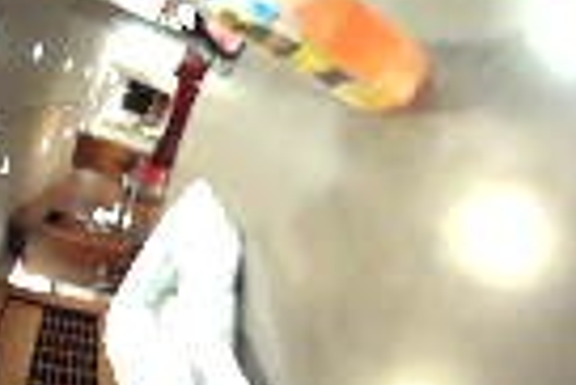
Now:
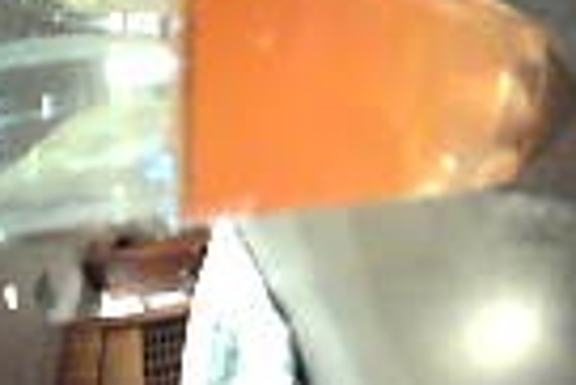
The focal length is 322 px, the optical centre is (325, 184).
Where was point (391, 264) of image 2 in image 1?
[328, 171]
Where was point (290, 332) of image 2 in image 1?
[230, 261]
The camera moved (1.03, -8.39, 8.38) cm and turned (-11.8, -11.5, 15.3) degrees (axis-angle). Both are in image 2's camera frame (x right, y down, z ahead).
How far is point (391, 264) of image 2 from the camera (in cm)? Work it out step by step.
In image 1: (328, 171)
Lens distortion: small
Without the rotation = (328, 171) rotated by (11.8, 11.5, -15.3) degrees = (381, 93)
Disparity in y = 93 - 264 = -171 px
Pixels from centre = 93 - 184 = -91 px
Depth = (focal length * move down - pixels from centre * move ahead) / disparity = (322 * (-8.39) - (-91) * 8.38) / (-171) = (-2701.58 - (-762.58)) / (-171) = -1939 / (-171) = 11.3 cm
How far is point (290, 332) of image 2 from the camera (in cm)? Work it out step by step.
In image 1: (230, 261)
Lens distortion: too large to triangulate
Depth: about 21.8 cm
